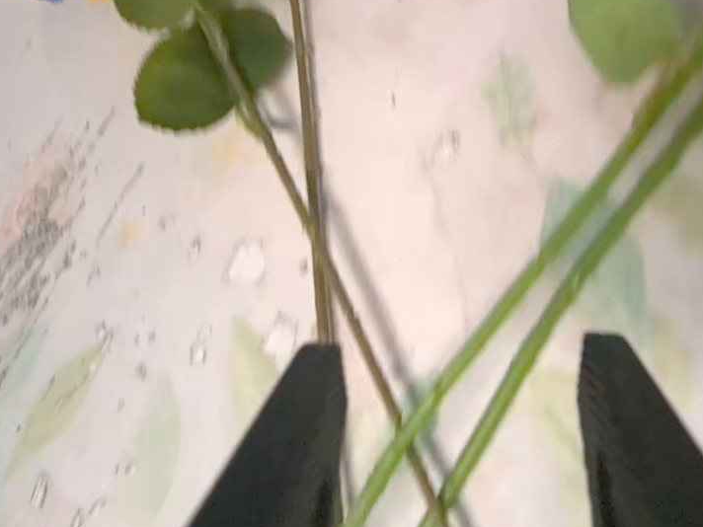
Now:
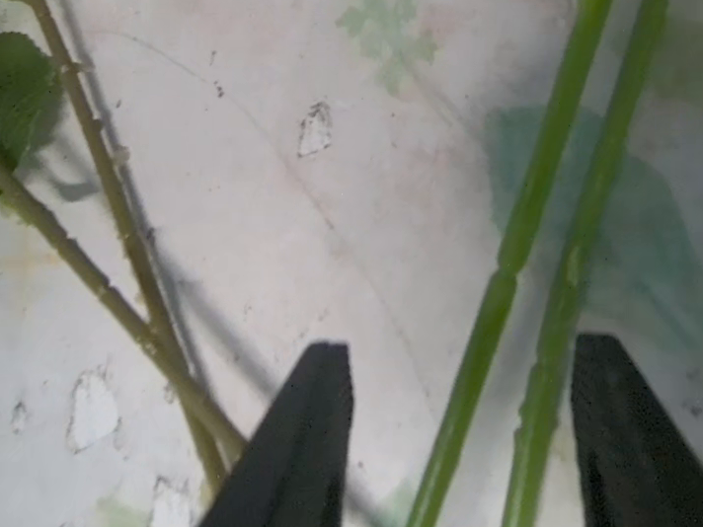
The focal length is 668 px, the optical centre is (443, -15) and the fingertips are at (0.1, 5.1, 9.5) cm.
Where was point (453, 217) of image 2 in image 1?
[514, 228]
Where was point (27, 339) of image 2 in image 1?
[214, 203]
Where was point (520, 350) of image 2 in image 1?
[526, 317]
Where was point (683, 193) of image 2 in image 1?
[650, 264]
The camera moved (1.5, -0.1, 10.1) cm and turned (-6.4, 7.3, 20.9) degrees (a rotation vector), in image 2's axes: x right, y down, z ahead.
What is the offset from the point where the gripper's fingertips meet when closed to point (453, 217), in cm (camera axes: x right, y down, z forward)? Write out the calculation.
Same point in image 1: (514, 228)
Lens distortion: small, but non-square pixels can throw off triangulation
Depth ≈ 13.7 cm
Right of the camera ≈ 0.2 cm
Down from the camera ≈ 4.4 cm
From the fingertips = (right, down, depth) - fingertips = (0.2, 4.4, 13.7) - (0.1, 5.1, 9.5) = (0.1, -0.7, 4.2) cm
Between the fingers? no
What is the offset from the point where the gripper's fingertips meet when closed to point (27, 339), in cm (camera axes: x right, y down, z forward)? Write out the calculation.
Same point in image 1: (214, 203)
Lens distortion: small
Without the rotation = (214, 203) rotated by (6.4, -7.3, -20.9) degrees = (209, 215)
Disparity in x = 209 - 27 = 182 px
Pixels from centre = 209 - 443 = -234 px
Depth = (focal length × move right - pixels from centre × move ahead) / disparity = (668 × 1.5 - (-234) × 10.1) / 182 = (1002 - (-2363.4)) / 182 = 3365.4 / 182 = 18.5 cm
Right of the camera ≈ -11.6 cm
Down from the camera ≈ 9.2 cm
From the fingertips = (right, down, depth) - fingertips = (-11.6, 9.2, 18.5) - (0.1, 5.1, 9.5) = (-11.7, 4.1, 9.0) cm
Between the fingers? no
